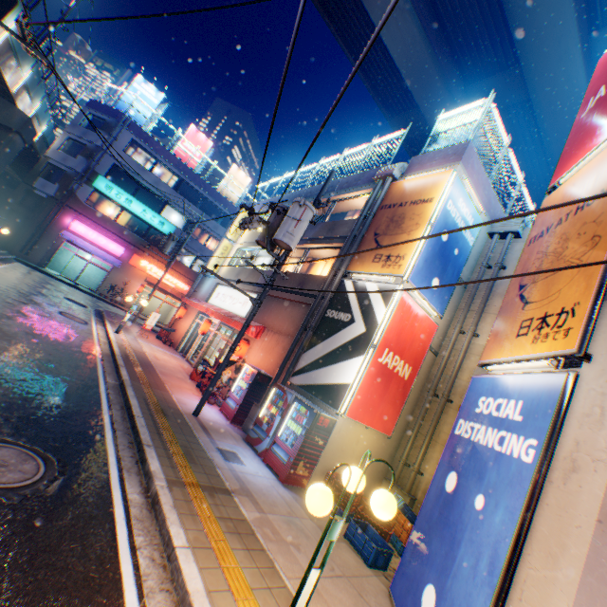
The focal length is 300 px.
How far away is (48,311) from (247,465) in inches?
482

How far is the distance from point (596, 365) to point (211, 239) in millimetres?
35261

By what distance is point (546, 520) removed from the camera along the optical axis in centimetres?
348

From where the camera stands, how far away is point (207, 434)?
8633mm

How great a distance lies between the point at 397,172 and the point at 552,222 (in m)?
7.40

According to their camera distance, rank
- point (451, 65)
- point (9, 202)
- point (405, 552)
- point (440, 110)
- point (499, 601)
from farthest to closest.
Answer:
point (9, 202)
point (440, 110)
point (451, 65)
point (405, 552)
point (499, 601)

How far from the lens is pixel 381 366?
31.5 feet

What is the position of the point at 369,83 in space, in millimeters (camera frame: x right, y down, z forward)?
(5477, -18244, 25219)

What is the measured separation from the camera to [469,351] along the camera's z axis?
35.4ft

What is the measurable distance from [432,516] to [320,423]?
3.63 m

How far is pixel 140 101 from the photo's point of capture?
98.5 ft

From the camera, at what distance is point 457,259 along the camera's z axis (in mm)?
11344

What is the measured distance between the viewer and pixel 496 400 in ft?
16.9

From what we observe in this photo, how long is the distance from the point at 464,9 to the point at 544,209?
23.6m

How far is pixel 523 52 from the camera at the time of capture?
17.2 metres

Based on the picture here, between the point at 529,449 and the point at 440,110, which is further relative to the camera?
the point at 440,110

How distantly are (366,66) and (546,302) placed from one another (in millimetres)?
26771

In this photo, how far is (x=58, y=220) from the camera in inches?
1043

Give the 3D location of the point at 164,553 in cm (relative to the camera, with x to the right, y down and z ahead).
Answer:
(-190, 343, 416)

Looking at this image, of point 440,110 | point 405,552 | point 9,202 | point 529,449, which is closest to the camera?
point 529,449

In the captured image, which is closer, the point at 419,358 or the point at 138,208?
the point at 419,358

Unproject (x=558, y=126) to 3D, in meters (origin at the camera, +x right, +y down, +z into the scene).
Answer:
(16.57, -11.51, 19.75)

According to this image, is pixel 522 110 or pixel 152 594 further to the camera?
pixel 522 110
